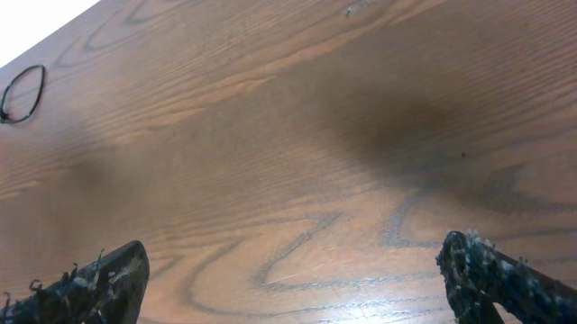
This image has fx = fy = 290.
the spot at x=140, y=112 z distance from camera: 17.1 inches.
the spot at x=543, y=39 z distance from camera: 9.9 inches.
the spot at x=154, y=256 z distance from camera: 14.1 inches.
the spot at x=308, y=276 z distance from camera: 11.0 inches.
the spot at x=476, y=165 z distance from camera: 9.8 inches.
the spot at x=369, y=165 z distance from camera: 11.2 inches.
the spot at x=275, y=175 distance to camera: 12.6 inches.
